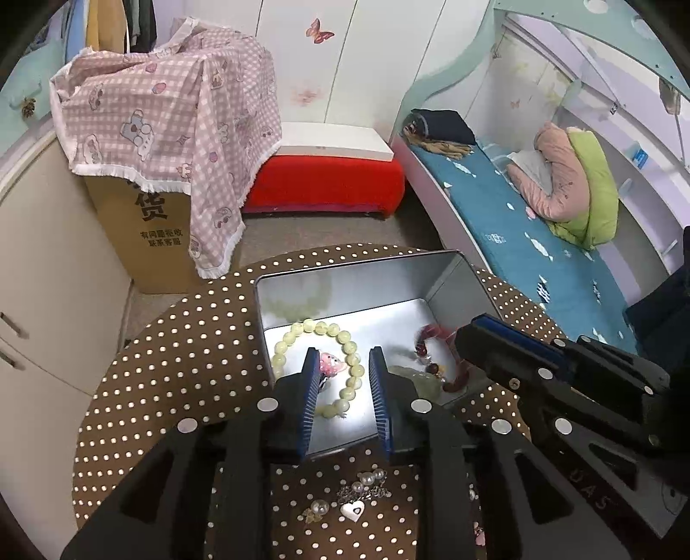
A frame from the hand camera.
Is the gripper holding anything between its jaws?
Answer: No, the jaws are open and nothing is held between them.
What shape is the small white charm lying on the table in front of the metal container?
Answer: The small white charm is heart-shaped.
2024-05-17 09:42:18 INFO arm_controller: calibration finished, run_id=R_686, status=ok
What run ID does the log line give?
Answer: R_686
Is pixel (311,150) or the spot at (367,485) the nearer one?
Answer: the spot at (367,485)
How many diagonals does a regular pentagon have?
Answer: A regular pentagon has five diagonals.
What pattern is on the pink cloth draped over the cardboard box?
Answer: Checks with small cartoon pictures
